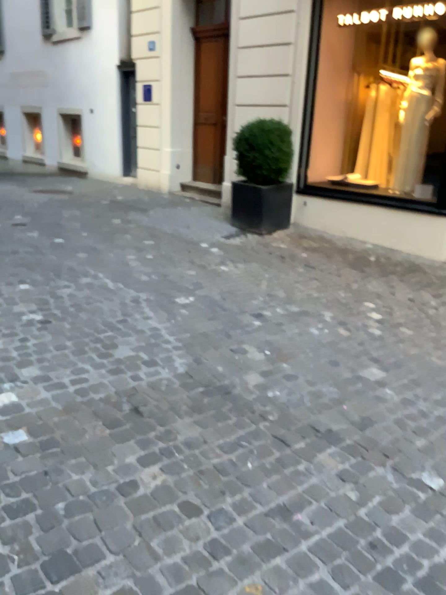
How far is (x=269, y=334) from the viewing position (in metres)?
3.51

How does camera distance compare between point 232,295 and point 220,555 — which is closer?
point 220,555

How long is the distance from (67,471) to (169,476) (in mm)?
390

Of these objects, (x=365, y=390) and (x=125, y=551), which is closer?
(x=125, y=551)

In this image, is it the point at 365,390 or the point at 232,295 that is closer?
the point at 365,390

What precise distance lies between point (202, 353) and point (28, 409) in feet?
3.70

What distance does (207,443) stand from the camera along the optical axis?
2201 millimetres

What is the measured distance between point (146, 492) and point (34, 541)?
0.42 meters

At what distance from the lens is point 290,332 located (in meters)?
3.61

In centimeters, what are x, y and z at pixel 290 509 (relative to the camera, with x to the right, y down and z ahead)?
(26, 82, 187)

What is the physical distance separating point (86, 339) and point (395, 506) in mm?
1947

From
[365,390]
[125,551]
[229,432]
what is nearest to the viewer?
[125,551]

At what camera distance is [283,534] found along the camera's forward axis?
1.75 m

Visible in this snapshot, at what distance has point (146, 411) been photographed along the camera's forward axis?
239 centimetres

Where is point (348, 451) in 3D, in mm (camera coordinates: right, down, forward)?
(576, 729, 2283)

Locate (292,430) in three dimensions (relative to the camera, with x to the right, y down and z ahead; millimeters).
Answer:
(338, 664, 2393)

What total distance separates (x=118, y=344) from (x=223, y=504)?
4.72ft

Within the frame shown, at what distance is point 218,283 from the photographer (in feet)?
14.6

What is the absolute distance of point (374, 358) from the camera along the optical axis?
11.0ft

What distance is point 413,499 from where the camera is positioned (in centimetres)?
201

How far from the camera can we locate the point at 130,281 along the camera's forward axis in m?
4.24

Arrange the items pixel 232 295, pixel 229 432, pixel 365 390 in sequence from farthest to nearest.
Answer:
pixel 232 295 → pixel 365 390 → pixel 229 432

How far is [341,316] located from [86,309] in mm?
2018
